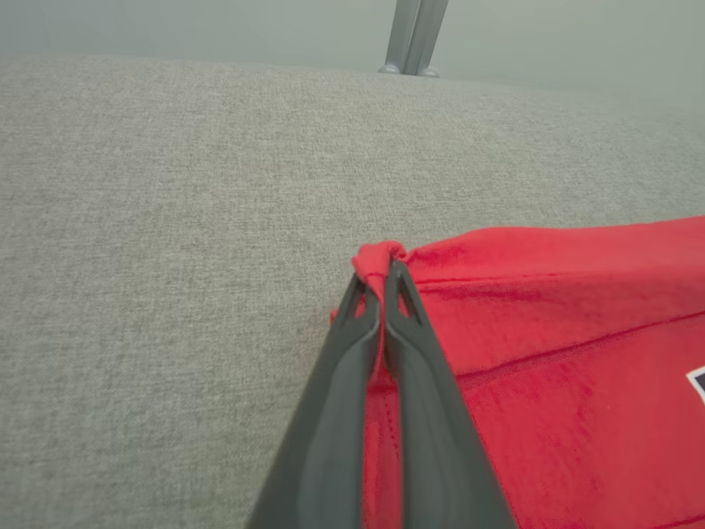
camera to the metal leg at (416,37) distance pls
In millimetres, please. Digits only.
527
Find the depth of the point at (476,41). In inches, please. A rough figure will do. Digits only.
21
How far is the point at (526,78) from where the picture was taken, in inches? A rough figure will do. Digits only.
24
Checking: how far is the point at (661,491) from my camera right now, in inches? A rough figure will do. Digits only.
4
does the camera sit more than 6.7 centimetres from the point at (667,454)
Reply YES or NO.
YES
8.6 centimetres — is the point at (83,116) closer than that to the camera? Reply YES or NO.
NO
